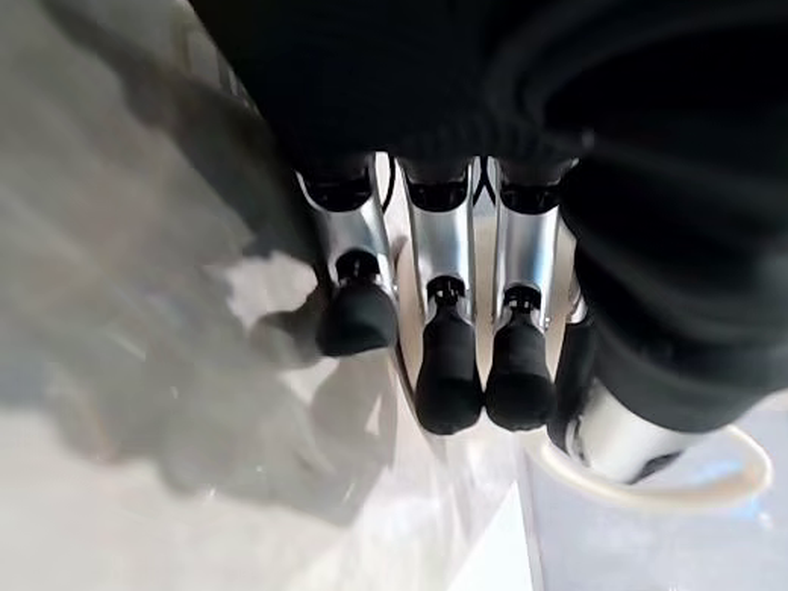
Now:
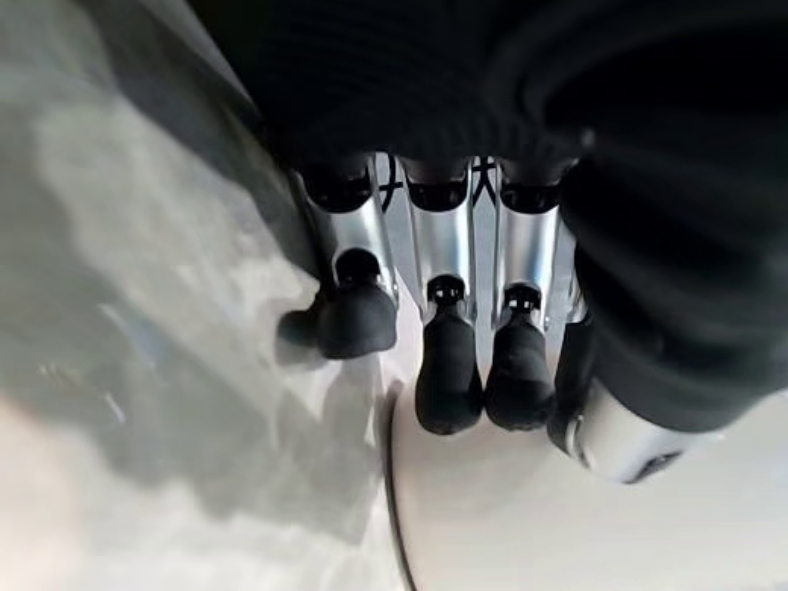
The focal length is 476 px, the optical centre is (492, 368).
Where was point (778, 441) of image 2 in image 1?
hidden
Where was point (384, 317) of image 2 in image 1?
on the gripper
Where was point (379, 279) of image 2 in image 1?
on the gripper
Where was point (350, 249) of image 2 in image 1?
on the gripper
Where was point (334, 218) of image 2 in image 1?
on the gripper
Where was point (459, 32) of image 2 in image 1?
on the gripper
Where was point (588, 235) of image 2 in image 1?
on the gripper
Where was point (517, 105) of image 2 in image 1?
on the gripper
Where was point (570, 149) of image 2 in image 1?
on the gripper
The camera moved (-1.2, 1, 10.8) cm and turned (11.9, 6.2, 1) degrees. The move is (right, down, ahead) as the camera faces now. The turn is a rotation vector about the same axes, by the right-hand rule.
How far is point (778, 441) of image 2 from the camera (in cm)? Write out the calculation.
Match in image 1: hidden, so can't triangulate
Estimated depth ≈ 14.1 cm
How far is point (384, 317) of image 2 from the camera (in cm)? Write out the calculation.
Match in image 1: it moves with the camera, so can't triangulate
Estimated depth ≈ 11.1 cm
